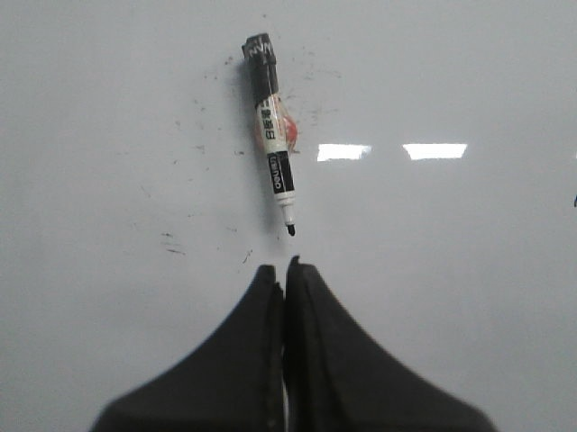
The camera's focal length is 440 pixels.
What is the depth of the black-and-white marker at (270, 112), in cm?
29.2
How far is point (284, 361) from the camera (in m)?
0.12
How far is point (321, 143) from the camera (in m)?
0.32
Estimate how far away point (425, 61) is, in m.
0.32
